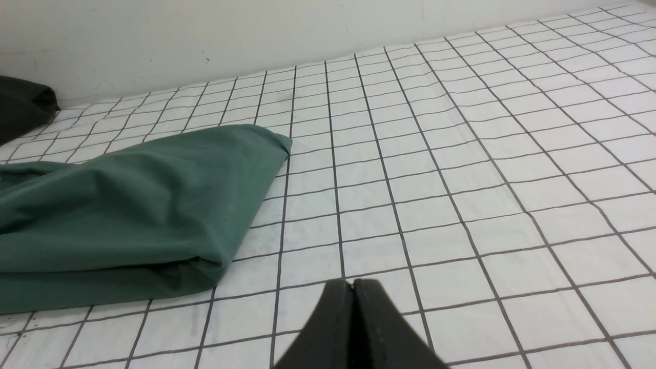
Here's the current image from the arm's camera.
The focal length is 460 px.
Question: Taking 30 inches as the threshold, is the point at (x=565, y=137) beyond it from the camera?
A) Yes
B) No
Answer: B)

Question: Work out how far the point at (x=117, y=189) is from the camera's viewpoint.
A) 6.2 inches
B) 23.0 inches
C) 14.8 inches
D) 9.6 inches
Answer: C)

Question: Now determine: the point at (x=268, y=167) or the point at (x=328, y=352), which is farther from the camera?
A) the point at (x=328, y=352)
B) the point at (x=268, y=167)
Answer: B)

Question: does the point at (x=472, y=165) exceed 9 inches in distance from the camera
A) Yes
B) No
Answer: A)

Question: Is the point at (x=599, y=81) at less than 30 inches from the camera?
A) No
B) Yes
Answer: B)

